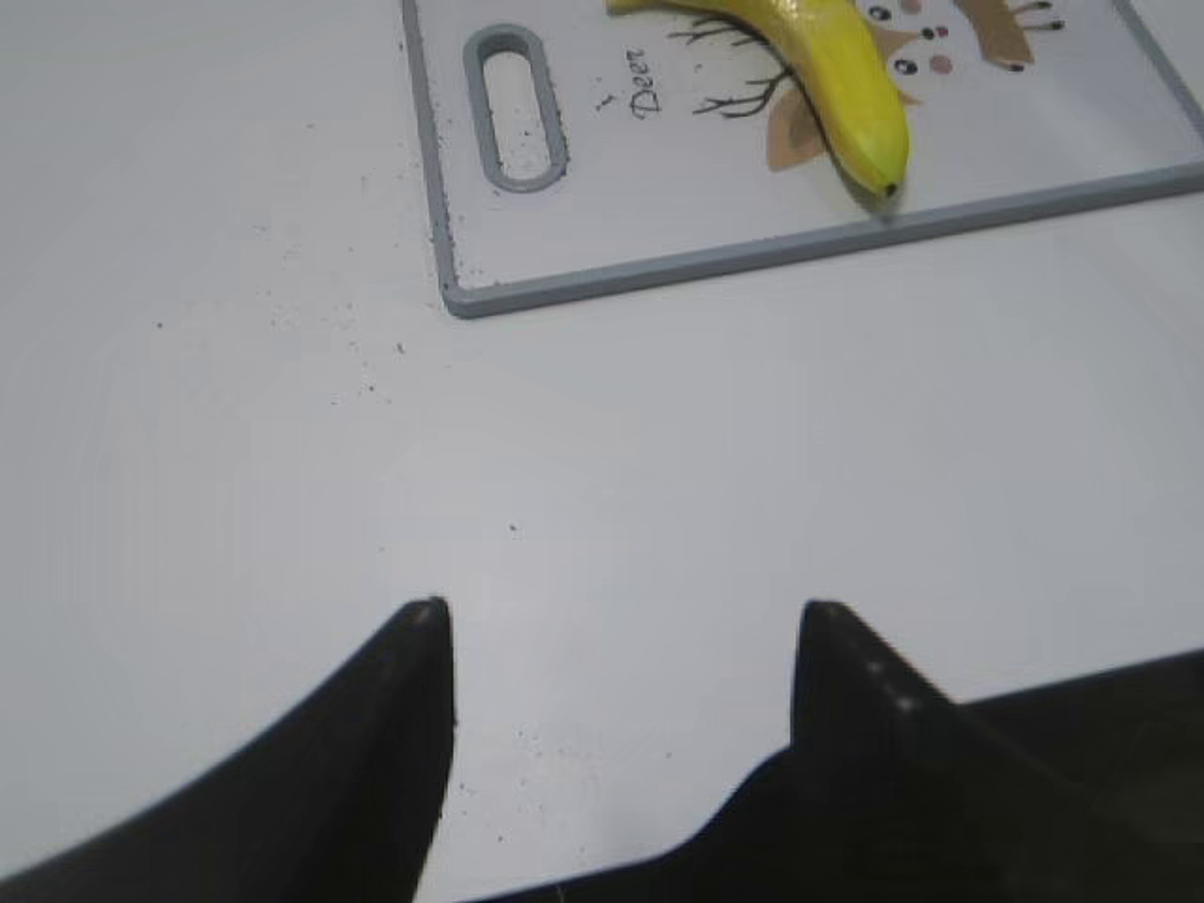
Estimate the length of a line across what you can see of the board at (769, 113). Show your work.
True size ≈ 35.0 cm
Endpoints: (424, 160), (1168, 59)
Size in pixels = √((1168 - 424)² + (160 - 59)²) = 751 px
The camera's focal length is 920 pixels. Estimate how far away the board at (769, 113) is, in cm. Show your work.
Distance from the camera = focal length × true size / size in pixels = 920 × 35.0 / 751 = 42.9 cm
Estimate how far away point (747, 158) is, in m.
0.419
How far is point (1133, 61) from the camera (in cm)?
43.5
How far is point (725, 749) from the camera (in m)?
0.307
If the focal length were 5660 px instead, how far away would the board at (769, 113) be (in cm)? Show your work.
Distance from the camera = focal length × true size / size in pixels = 5660 × 35.0 / 751 = 263.8 cm
